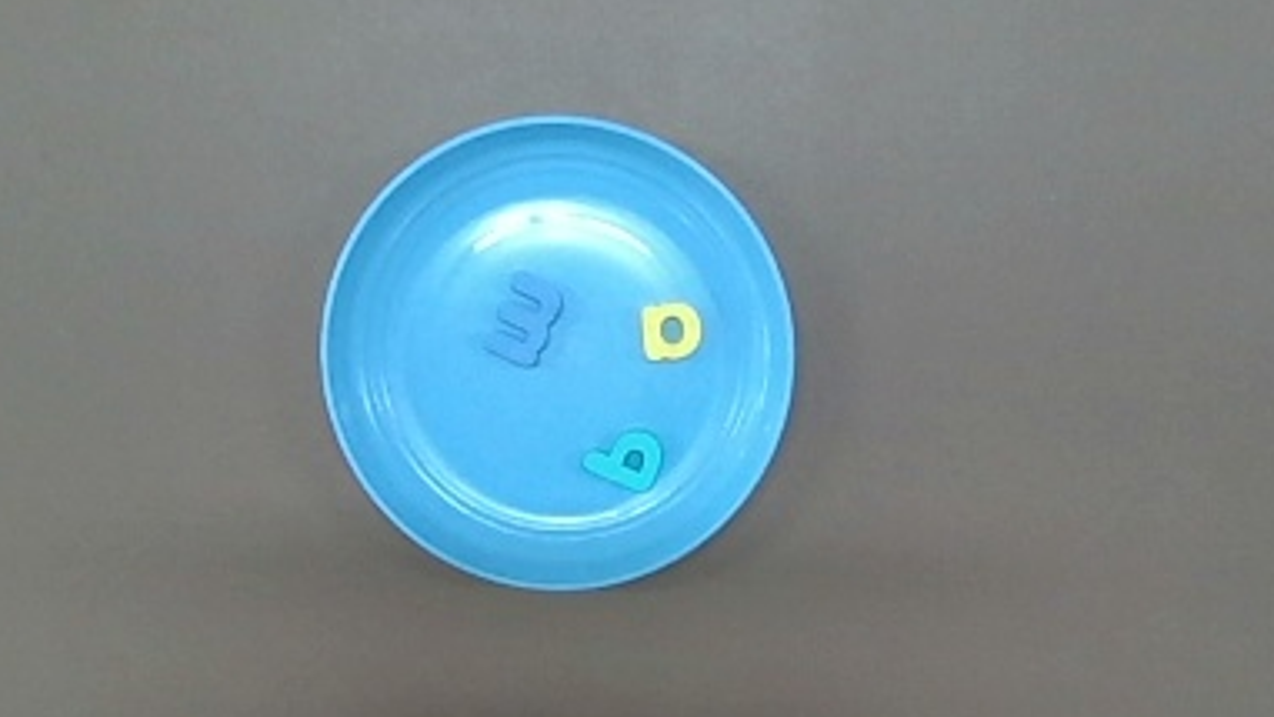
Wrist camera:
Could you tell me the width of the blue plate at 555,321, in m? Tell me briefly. The width of the blue plate at 555,321 is 0.195 m.
